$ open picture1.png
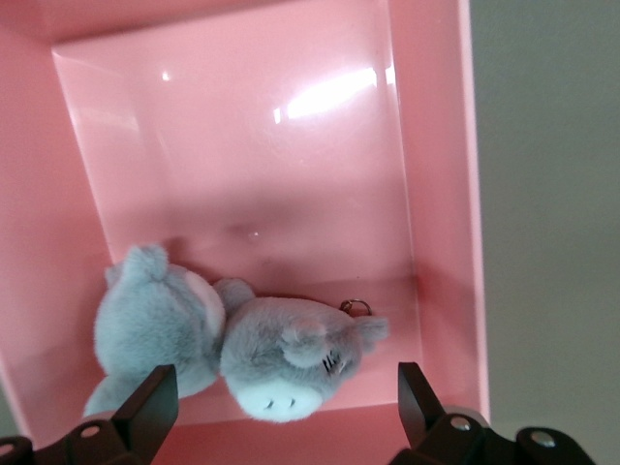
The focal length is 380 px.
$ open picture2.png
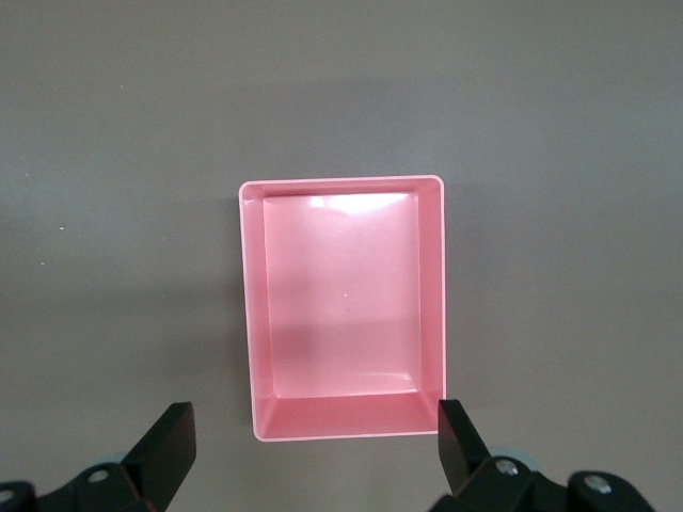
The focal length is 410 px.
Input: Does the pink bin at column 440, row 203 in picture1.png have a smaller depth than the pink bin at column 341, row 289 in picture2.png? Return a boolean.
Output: true
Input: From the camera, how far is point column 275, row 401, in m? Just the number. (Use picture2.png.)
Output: 0.597
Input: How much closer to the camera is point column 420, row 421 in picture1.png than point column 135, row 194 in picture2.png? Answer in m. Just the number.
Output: 0.458
